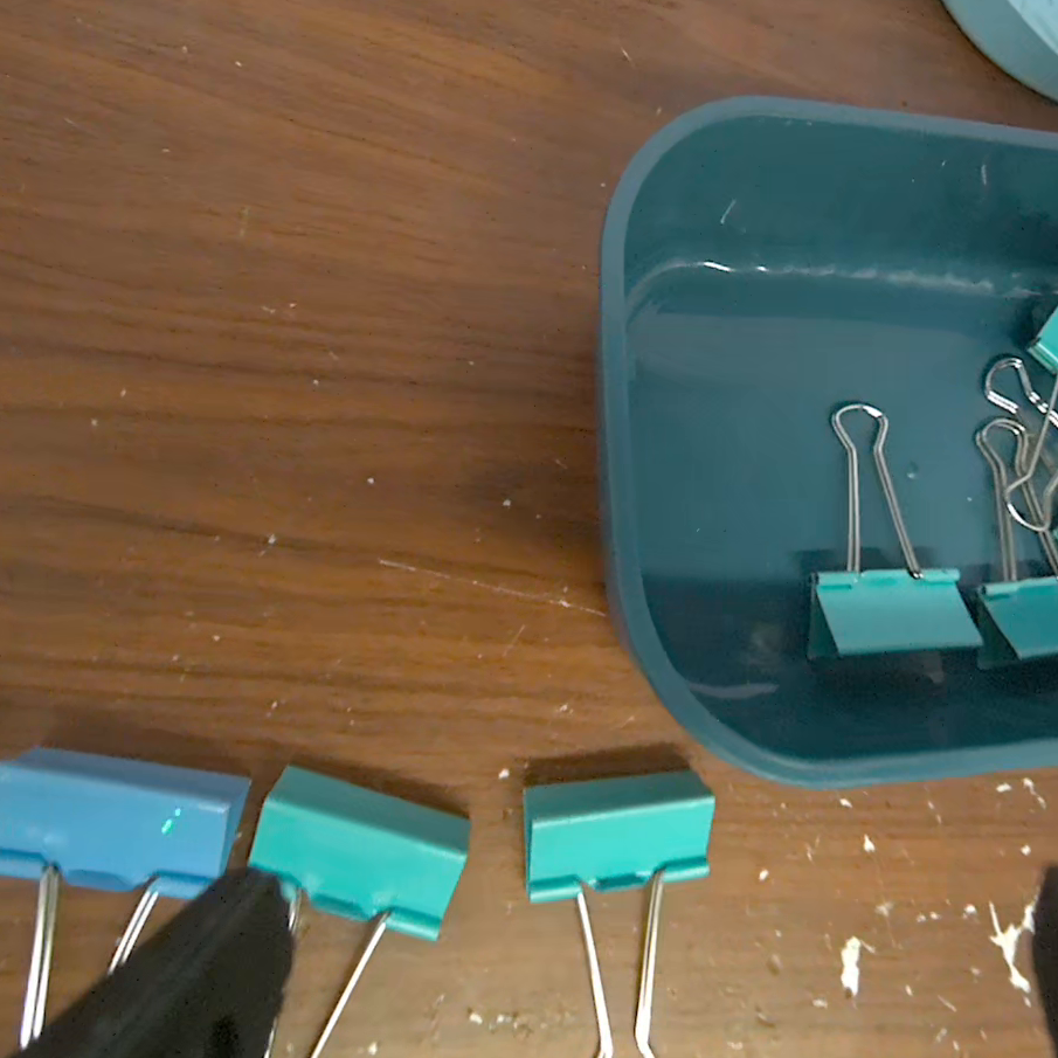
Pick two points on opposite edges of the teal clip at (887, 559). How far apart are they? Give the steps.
Real size: about 7.8 cm
Edge pixels: (878, 409), (894, 651)
Size in pixels = sqrt((894 - 878)^2 + (651 - 409)^2) = 243 px
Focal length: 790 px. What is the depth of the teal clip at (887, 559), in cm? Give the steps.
Distance from the camera = focal length * real size / size in pixels = 790 * 7.8 / 243 = 25.4 cm
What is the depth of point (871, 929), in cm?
24.3
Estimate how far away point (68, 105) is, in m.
0.228
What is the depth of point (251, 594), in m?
0.214
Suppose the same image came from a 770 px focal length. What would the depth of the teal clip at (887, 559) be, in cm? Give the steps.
Distance from the camera = focal length * real size / size in pixels = 770 * 7.8 / 243 = 24.7 cm
